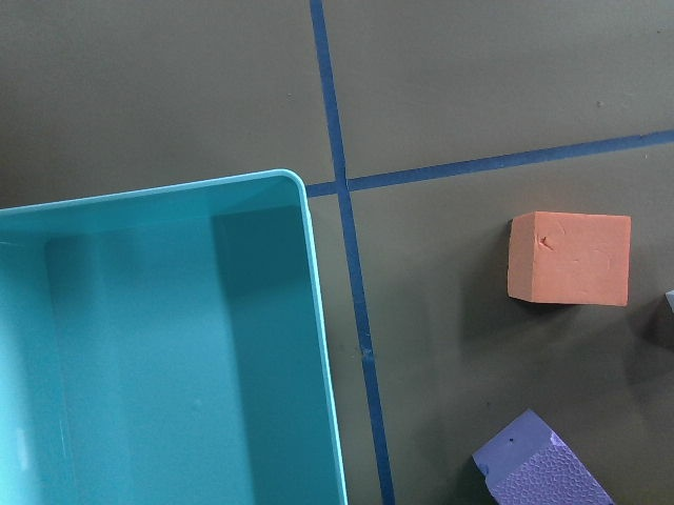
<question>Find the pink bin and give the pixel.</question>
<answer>pink bin not found</answer>
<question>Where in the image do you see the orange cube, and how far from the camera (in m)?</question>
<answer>x=569, y=258, 0.32 m</answer>
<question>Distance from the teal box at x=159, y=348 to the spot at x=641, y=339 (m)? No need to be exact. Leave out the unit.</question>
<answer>0.38</answer>
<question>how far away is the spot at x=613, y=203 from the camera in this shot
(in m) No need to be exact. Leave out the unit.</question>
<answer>0.38</answer>
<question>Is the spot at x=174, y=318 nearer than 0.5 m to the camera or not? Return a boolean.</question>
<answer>true</answer>
